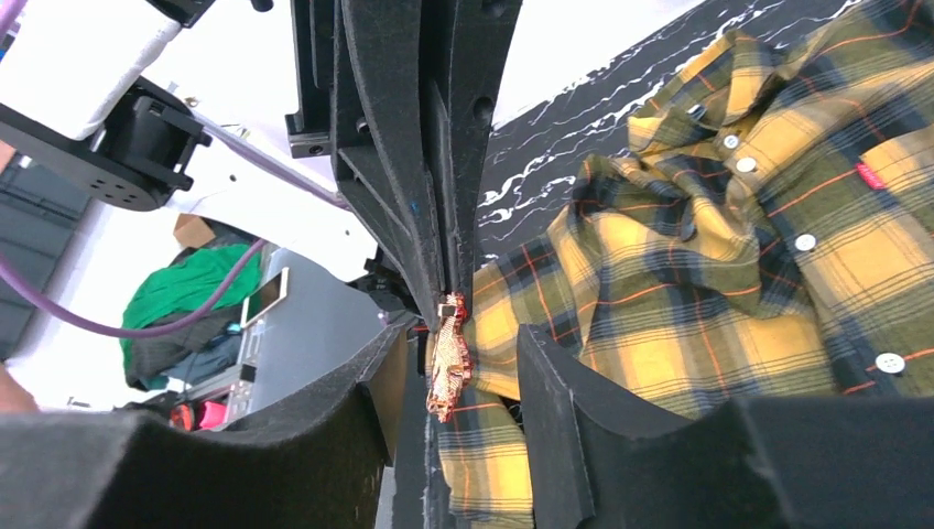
**Question:** how far is the white button located at column 890, row 363 off the gripper centerline, left or right? I need it in inches. Round it.
**Answer:** 11 to the right

**Question:** if the hand moves 1.6 in straight ahead, does it still fall short of the white button located at column 890, row 363
**Answer:** yes

